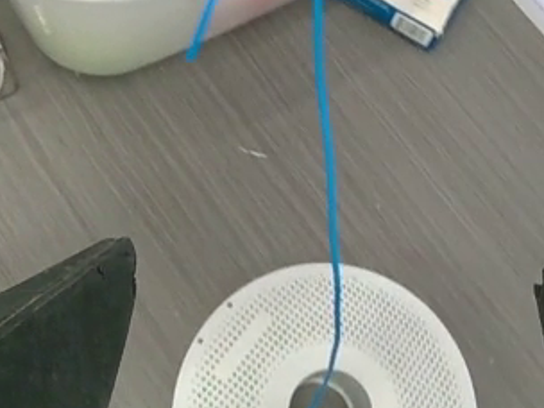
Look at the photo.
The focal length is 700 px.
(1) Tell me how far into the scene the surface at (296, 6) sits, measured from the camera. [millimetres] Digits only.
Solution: 650
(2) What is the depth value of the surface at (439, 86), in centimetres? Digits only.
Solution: 63.8
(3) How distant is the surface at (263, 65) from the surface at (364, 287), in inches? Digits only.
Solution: 9.3
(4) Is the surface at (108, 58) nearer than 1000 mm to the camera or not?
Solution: Yes
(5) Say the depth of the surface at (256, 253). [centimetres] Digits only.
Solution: 55.6
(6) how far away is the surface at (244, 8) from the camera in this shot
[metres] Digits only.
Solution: 0.589
